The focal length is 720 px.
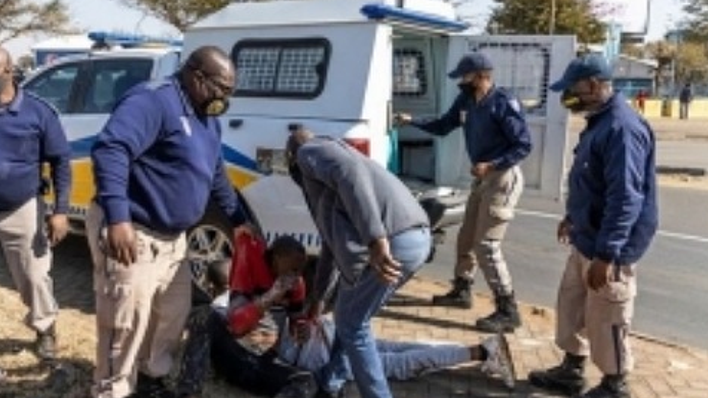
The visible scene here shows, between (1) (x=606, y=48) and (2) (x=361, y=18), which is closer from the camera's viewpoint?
(2) (x=361, y=18)

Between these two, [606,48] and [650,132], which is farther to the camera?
[606,48]

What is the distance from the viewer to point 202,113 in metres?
3.07

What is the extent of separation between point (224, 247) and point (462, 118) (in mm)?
1948

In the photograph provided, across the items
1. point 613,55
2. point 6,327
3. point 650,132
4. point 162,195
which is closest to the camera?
point 162,195

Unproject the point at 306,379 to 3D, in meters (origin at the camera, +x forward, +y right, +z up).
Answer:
(3.51, -0.23, -0.88)

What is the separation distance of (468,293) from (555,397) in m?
1.52

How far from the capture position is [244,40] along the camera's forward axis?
5232 millimetres

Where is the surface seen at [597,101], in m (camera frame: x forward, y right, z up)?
(3.60, 1.22, 0.49)

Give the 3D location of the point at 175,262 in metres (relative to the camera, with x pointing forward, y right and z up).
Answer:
(3.17, -0.79, -0.28)

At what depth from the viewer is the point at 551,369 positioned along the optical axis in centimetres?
407

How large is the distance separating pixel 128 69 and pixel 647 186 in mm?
3863

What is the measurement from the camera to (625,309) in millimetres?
3591

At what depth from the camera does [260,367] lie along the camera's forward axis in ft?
12.0

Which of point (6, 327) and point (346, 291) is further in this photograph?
point (6, 327)

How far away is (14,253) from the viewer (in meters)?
3.81

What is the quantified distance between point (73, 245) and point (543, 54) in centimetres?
460

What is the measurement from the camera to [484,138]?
16.0ft

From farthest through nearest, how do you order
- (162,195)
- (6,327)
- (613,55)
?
(613,55)
(6,327)
(162,195)

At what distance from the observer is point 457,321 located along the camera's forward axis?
16.6ft

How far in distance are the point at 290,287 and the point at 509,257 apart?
13.6 ft

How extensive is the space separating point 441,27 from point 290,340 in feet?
8.65

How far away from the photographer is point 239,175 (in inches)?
193
